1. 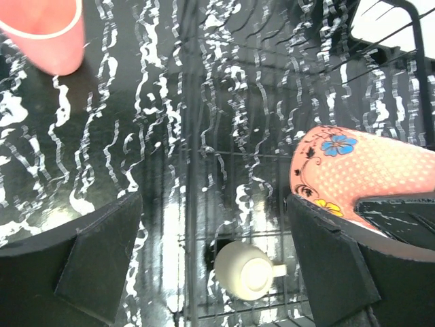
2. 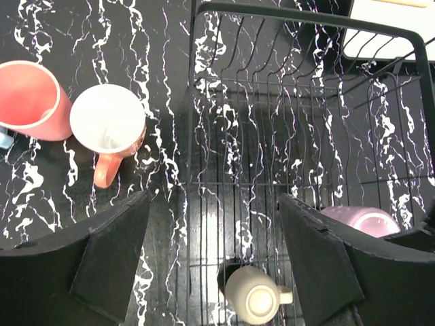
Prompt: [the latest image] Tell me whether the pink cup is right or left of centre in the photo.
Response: Right.

